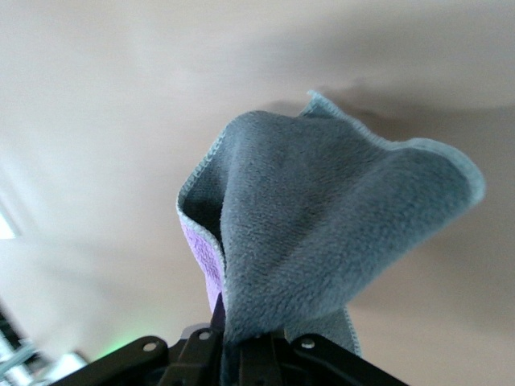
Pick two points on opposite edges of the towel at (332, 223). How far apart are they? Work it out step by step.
Physical span ≈ 13.6 cm
Edges: (196, 259), (484, 184)
Apparent span = √((484 − 196)² + (259 − 184)²) = 298 px
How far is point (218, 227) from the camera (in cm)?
18.1
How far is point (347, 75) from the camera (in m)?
0.205
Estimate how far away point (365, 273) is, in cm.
11.3
